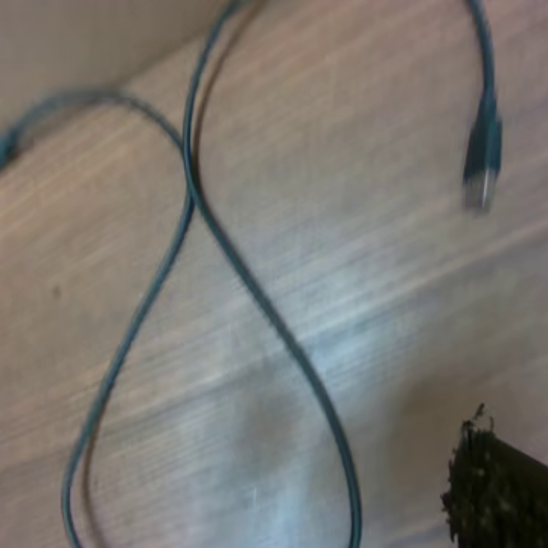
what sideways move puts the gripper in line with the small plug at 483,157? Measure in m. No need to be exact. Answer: 0.11 m to the right.
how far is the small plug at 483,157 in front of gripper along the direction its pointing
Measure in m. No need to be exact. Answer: 0.14 m ahead.
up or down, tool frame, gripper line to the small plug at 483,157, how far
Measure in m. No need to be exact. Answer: The small plug at 483,157 is 0.03 m up.
